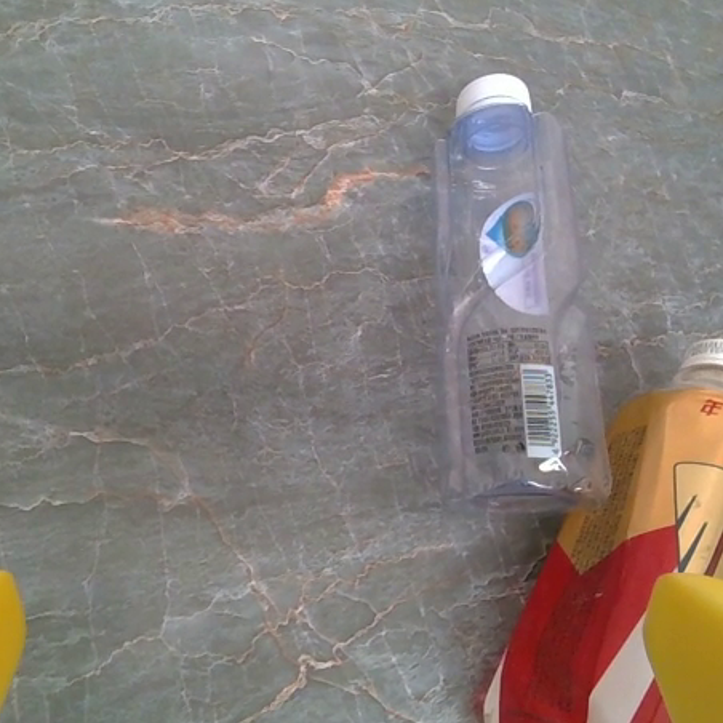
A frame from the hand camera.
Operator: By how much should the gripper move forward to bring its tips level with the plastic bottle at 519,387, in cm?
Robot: 10.9 centimeters.
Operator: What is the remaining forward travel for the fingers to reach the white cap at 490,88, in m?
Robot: 0.220 meters.
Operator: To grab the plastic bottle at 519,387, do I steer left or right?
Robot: Right.
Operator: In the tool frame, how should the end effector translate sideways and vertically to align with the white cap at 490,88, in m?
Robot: Right 0.065 meters / up 0.064 meters.
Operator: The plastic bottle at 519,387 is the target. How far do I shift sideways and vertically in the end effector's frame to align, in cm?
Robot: Right 5.9 centimeters / down 2.1 centimeters.
